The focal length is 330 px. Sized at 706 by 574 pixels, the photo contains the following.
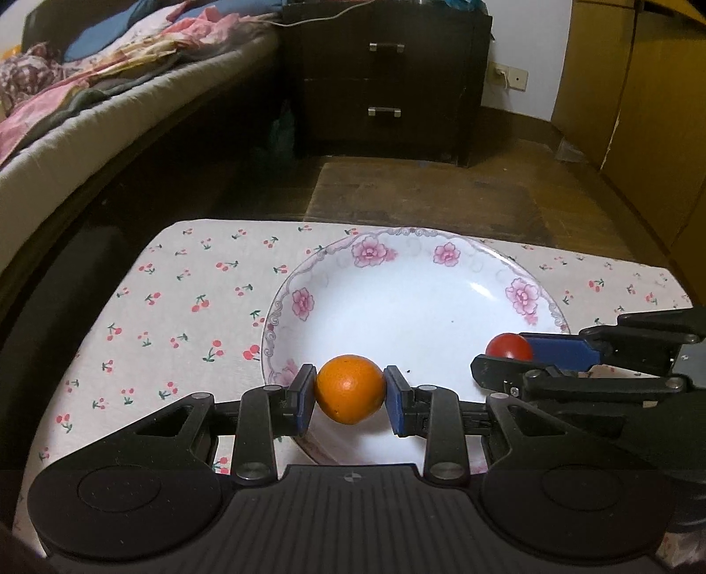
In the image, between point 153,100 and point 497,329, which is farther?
point 153,100

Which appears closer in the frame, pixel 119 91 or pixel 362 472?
pixel 362 472

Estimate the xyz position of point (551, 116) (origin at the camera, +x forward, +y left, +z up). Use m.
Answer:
(1.054, -0.843, 0.764)

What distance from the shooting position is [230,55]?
44.5 cm

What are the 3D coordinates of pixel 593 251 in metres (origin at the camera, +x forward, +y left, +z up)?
(0.696, -0.635, 0.121)

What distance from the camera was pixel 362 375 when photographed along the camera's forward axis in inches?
5.28

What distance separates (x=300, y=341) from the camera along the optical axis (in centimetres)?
19.1

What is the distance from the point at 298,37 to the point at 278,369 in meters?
0.889

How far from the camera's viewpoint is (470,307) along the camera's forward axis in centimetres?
22.0

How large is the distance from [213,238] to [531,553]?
307 millimetres

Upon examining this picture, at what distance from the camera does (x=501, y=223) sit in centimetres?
32.2

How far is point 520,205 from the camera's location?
0.349 m

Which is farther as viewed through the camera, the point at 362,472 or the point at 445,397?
the point at 445,397

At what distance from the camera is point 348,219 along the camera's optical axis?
323mm

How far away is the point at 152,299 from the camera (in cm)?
23.2

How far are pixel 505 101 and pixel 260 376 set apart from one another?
4.537ft

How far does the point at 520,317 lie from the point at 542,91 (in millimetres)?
1333

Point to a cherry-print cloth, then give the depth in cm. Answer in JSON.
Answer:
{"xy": [185, 292], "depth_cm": 23.8}
